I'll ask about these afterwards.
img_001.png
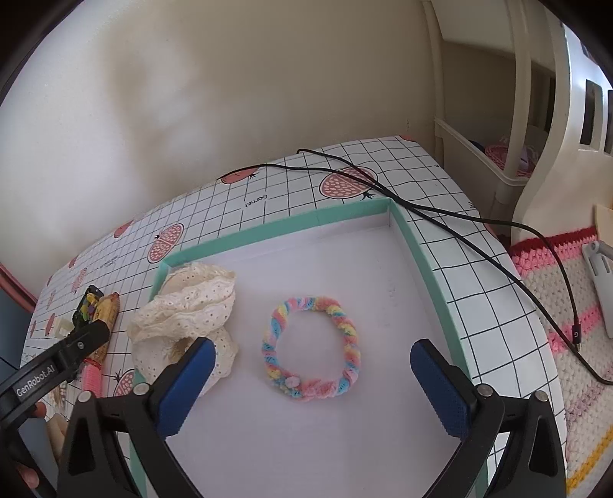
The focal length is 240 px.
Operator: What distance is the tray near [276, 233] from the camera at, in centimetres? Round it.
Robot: 21
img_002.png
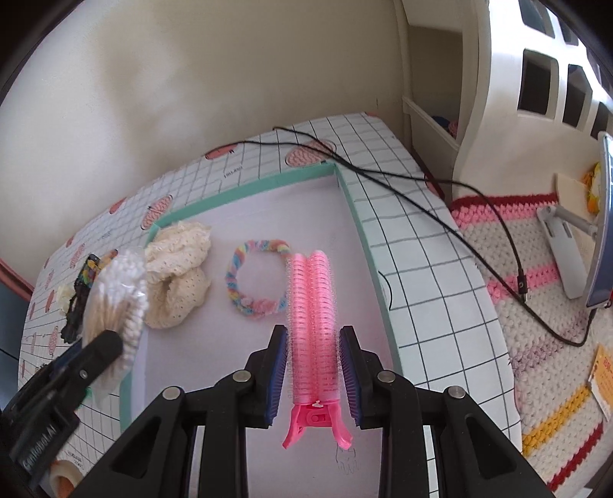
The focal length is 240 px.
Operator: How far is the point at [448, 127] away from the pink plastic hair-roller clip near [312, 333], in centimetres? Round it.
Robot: 41
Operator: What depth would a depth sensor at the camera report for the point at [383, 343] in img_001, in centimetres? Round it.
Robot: 14
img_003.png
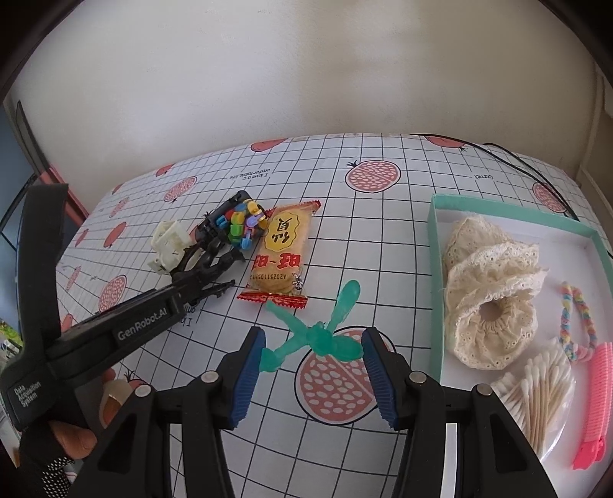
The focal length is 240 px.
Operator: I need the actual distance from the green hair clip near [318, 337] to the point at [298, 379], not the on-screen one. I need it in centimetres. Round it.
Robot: 5
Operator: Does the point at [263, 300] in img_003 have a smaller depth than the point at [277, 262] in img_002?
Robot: Yes
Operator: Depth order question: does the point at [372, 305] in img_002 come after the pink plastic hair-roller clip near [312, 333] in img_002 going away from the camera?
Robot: Yes
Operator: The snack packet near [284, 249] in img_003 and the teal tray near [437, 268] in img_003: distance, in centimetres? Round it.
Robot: 11
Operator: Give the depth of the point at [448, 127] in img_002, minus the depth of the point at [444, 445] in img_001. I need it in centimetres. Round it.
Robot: 21
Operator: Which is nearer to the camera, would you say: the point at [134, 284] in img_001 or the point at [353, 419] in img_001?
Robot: point at [353, 419] in img_001
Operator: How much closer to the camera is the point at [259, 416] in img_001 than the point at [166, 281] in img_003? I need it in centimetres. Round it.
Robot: 10
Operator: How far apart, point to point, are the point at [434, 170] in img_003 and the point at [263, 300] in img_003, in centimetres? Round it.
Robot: 24
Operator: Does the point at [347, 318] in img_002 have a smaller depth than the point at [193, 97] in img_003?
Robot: Yes
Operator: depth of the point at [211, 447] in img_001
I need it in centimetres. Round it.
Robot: 12
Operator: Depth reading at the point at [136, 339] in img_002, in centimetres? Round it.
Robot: 11
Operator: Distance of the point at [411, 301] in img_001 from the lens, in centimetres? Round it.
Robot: 16
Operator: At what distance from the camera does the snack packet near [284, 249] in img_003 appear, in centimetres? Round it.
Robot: 18
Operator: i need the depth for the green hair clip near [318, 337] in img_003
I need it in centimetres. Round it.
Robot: 12
